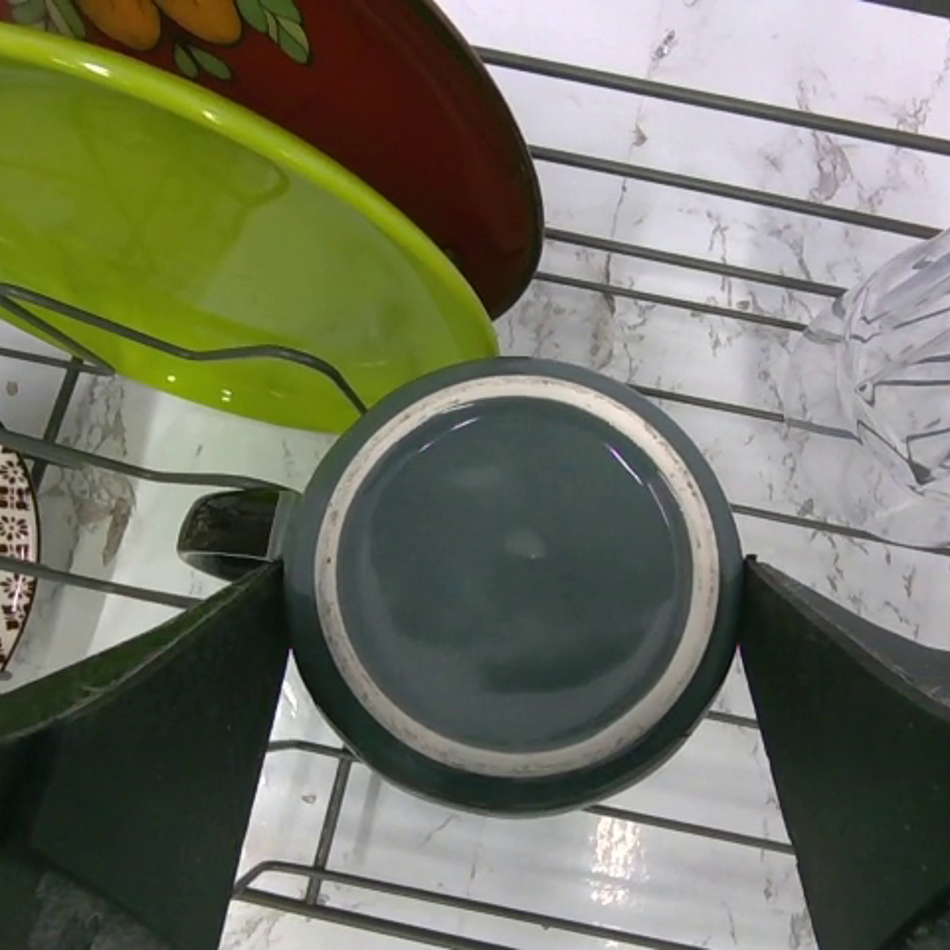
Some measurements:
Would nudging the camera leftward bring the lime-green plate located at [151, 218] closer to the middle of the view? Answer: yes
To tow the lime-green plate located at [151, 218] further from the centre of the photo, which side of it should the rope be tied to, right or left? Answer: left
